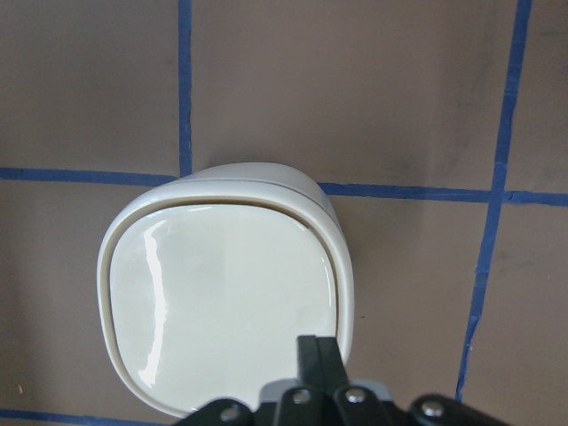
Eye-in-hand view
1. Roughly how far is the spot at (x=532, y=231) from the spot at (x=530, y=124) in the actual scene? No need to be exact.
About 8 centimeters
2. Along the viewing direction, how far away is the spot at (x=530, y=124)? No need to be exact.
About 30 centimeters
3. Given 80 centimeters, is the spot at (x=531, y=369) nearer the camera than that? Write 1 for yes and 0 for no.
1
